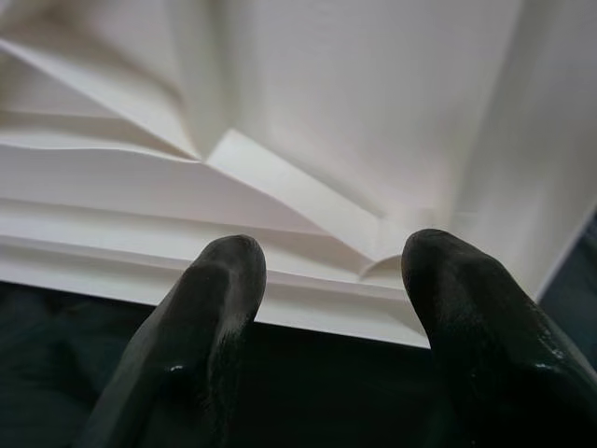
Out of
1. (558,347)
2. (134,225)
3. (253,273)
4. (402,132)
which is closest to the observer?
(558,347)

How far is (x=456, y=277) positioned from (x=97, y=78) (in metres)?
0.136

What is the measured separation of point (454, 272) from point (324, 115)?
0.297 feet

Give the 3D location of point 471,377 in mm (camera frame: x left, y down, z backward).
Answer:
(-29, 27, -66)

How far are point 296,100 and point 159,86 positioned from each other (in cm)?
5.2

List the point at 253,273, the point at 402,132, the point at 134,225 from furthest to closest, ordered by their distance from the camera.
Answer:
the point at 134,225
the point at 402,132
the point at 253,273

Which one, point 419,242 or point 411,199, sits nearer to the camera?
point 419,242

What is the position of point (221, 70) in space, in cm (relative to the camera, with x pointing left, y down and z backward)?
(3.1, -5.9, -14.6)

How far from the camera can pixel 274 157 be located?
0.163m

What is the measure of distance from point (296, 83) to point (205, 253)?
8.6 centimetres

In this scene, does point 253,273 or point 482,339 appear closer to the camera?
point 482,339

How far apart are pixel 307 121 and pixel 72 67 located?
0.087 metres

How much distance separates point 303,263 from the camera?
0.177m

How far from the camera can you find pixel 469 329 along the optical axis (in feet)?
0.219

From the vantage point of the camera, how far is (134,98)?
0.137m

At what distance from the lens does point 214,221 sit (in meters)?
0.177

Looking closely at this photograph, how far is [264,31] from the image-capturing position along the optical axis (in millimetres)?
134

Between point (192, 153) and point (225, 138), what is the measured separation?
0.019 m

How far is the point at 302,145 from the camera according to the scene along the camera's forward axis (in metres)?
0.158

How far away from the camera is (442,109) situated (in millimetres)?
128

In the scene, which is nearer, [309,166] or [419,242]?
[419,242]

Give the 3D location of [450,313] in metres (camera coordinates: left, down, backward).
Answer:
(-0.029, 0.018, -0.075)

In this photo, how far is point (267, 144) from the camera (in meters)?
0.161
